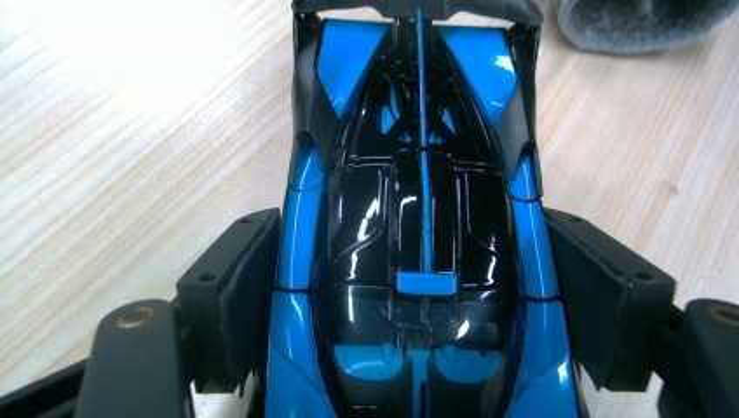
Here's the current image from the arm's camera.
1. Is the blue-and-black toy car located at (417, 216) at less than 10 centimeters from the camera? Yes or no?
Yes.
2. Is pixel (316, 216) at less than 3.5 centimeters from the camera? Yes or no?
No.
3. Is pixel (314, 75) at less than 20 centimeters from the camera? Yes or no?
Yes.
